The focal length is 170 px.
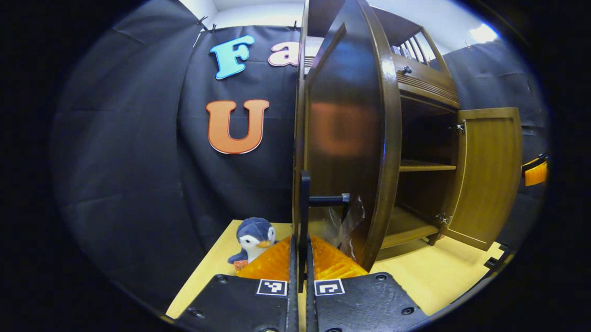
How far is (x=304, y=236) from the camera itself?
0.12 m

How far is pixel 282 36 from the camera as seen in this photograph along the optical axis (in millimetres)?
678

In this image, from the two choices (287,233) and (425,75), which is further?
(287,233)

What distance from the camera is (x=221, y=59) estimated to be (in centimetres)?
66.2

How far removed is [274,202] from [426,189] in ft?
2.23

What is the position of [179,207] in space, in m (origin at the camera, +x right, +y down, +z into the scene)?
(-0.542, 0.224, 0.625)

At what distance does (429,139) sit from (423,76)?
0.31m

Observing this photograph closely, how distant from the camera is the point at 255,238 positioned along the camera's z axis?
0.32m

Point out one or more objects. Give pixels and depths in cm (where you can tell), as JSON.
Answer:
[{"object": "thin dark handle", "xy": [304, 207], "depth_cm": 11.1}, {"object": "table", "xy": [432, 276]}]

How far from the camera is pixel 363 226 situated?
0.12 metres

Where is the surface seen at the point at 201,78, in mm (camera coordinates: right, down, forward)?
(-489, -500, 652)

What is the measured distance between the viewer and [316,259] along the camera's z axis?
96 mm

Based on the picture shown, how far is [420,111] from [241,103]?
743 mm

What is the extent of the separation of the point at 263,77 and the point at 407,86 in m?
0.65

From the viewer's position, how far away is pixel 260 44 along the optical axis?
2.213ft

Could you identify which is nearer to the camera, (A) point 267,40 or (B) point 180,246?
(B) point 180,246

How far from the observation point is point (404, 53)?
479mm

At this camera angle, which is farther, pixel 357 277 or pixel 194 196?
pixel 194 196
